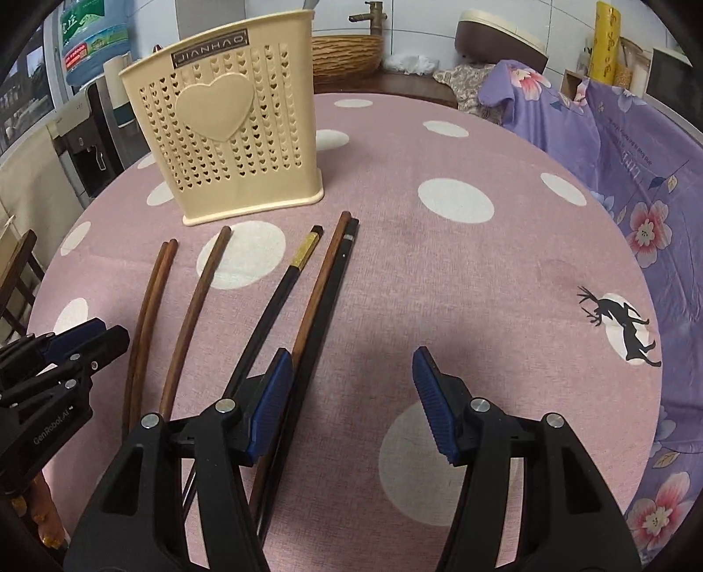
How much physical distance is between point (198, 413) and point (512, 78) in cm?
73.6

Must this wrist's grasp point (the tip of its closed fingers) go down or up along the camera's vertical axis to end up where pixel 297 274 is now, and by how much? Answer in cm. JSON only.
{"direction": "up", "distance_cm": 4.2}

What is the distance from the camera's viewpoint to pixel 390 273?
0.549ft

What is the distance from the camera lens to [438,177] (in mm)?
241

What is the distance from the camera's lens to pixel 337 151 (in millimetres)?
279

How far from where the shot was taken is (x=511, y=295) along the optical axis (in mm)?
155

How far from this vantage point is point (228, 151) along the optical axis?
0.165 m

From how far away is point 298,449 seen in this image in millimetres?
106

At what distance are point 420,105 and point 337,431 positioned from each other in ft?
1.705

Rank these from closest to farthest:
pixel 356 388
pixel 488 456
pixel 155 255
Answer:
pixel 488 456 → pixel 356 388 → pixel 155 255

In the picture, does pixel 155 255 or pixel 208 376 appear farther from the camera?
pixel 155 255

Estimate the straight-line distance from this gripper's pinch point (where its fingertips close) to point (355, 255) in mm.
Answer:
74

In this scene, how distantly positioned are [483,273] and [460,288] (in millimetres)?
24

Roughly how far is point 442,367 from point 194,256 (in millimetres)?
189

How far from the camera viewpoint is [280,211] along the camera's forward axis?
0.211 metres

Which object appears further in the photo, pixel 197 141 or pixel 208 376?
pixel 197 141

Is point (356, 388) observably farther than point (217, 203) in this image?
No

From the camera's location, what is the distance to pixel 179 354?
0.429 feet

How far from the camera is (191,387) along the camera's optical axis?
4.81 inches

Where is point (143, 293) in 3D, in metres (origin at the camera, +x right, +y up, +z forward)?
(-0.161, -0.007, 0.163)

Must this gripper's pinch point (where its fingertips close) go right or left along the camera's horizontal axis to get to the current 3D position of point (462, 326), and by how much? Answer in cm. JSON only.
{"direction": "right", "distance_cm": 6.1}

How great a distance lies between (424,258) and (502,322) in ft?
0.217

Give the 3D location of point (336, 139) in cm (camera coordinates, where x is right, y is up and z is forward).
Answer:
(-2.0, 18.0, 30.2)

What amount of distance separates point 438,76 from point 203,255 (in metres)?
0.876

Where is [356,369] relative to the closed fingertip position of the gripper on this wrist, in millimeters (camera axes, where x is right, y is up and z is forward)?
(1, -6, 2)

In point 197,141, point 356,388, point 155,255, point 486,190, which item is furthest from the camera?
point 486,190

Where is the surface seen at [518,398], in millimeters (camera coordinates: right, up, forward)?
(88, -61, 114)
